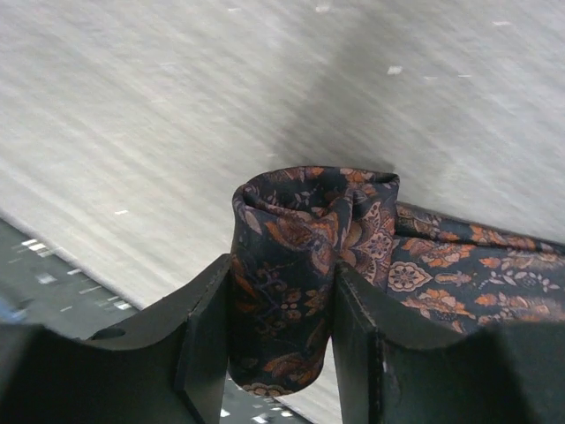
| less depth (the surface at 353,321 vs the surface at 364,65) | The surface at 353,321. |
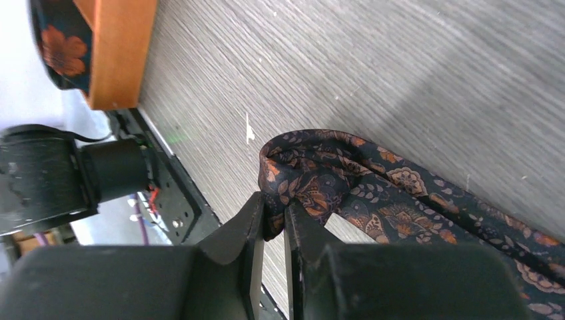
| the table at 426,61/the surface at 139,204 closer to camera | The table at 426,61. |
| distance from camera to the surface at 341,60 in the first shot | 0.143 metres. |
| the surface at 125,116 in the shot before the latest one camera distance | 0.170 metres. |
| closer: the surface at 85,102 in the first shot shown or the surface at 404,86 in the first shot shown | The surface at 404,86 in the first shot shown. |
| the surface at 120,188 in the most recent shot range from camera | 0.293 metres. |
